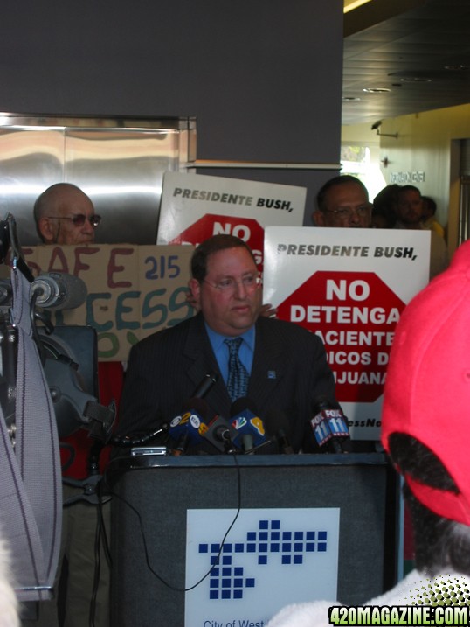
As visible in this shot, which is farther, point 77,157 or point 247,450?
point 77,157

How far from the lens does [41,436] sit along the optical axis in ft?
6.70

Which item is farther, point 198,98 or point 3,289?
point 198,98

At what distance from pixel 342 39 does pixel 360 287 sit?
3.65 meters

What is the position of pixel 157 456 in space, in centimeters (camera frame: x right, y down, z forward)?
(-20, 38, 253)

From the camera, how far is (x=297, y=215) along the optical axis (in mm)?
5328

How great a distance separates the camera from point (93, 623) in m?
3.55

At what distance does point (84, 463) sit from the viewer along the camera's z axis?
3.99 metres

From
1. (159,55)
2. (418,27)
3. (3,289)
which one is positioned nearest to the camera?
(3,289)

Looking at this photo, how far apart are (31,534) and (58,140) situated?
550cm

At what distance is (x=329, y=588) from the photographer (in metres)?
2.57

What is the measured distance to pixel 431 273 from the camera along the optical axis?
570 centimetres

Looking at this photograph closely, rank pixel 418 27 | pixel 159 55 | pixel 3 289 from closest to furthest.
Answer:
pixel 3 289
pixel 159 55
pixel 418 27

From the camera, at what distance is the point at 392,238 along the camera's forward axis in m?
4.29

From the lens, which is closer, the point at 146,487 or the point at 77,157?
the point at 146,487

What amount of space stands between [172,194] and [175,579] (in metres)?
3.03

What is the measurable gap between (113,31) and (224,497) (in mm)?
5247

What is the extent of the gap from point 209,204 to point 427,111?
639 inches

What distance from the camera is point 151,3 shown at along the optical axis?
23.2 ft

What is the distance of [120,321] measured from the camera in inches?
179

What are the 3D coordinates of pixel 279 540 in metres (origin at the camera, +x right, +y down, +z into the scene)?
(0.12, 0.60, 2.54)

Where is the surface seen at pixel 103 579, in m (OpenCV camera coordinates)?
(-0.54, 1.09, 3.93)

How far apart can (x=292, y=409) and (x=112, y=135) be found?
12.9ft
